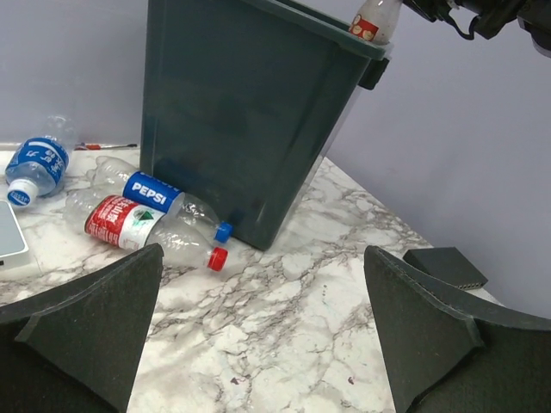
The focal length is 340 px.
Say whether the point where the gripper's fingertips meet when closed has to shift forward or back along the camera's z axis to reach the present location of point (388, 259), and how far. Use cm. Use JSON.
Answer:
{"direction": "back", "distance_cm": 2.6}

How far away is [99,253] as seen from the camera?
1.470 ft

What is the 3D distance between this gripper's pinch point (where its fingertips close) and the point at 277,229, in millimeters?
382

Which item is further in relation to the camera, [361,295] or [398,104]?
[398,104]

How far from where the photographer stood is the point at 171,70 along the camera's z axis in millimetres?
445

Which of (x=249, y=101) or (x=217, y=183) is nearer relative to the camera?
(x=249, y=101)

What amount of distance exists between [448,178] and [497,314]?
0.779 m

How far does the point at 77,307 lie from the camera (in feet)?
0.282

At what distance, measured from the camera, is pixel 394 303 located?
11.1 centimetres

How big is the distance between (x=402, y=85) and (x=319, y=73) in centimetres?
53.4

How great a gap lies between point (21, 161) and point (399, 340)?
0.533 metres

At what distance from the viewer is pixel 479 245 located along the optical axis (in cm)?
73.6

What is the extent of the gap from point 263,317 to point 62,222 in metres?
0.310

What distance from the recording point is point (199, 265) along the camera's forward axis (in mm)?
465

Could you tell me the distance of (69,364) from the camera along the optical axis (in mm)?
82

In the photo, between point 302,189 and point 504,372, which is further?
point 302,189

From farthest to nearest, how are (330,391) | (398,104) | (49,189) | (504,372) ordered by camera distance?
1. (398,104)
2. (49,189)
3. (330,391)
4. (504,372)

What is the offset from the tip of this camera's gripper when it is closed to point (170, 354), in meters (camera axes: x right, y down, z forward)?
(-0.113, 0.141, 0.226)

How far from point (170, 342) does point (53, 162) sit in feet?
1.039

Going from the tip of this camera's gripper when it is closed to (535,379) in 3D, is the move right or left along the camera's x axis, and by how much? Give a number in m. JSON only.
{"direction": "right", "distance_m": 0.050}

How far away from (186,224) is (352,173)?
23.95 inches

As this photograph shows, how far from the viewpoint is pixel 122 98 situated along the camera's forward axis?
635 mm

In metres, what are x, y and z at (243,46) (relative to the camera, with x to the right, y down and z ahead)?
(-0.041, -0.194, 0.394)

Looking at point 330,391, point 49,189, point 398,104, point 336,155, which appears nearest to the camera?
point 330,391

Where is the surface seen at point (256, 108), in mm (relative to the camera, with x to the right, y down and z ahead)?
(-28, -130, 429)

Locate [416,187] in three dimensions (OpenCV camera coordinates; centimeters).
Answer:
(34.0, -5.8, 82.9)

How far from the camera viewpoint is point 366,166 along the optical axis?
928 mm
